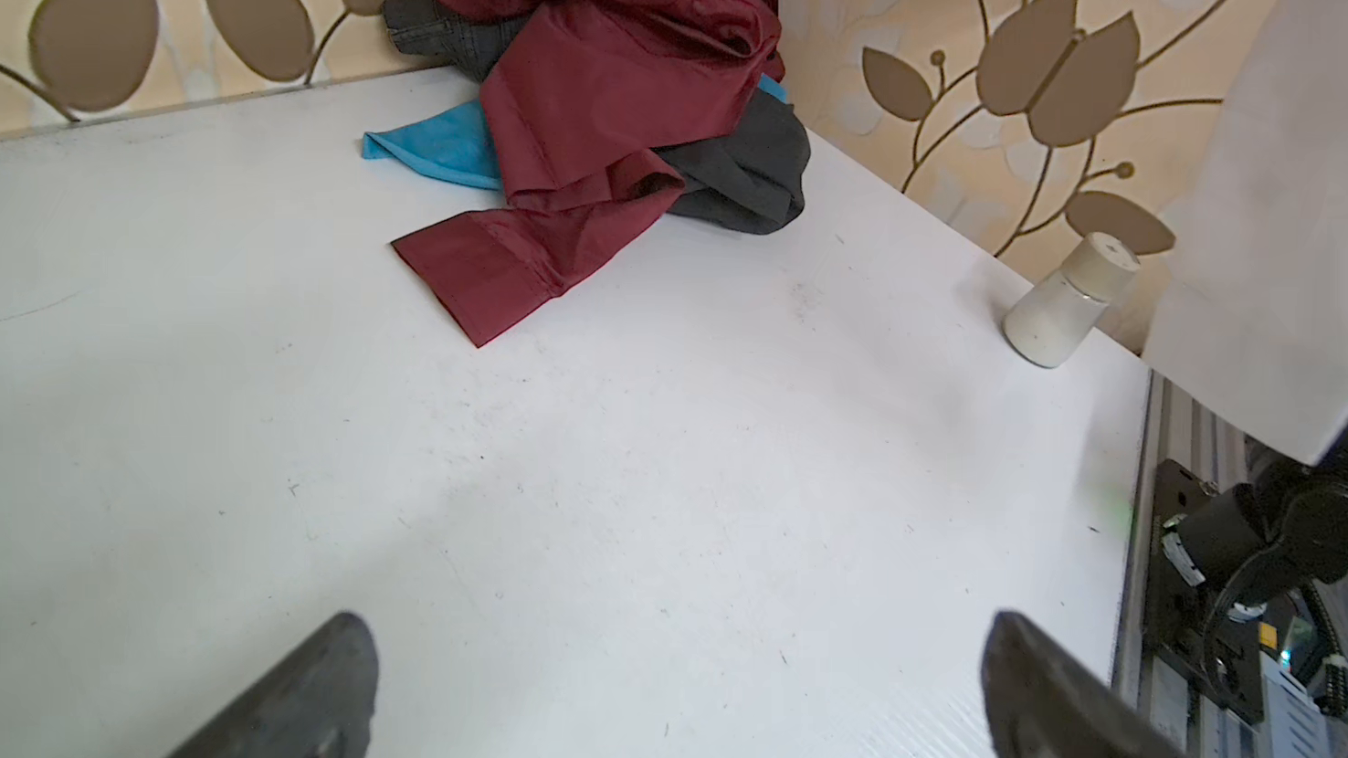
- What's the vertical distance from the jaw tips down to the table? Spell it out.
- eight inches
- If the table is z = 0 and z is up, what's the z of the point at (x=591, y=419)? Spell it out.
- zero inches
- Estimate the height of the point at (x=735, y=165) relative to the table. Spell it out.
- two inches
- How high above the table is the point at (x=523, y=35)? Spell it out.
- three inches
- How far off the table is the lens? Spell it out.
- twelve inches
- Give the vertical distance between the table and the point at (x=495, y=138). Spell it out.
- one inch
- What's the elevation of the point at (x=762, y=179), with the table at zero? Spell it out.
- two inches
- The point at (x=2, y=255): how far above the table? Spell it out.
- zero inches
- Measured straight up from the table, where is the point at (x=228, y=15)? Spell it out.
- two inches
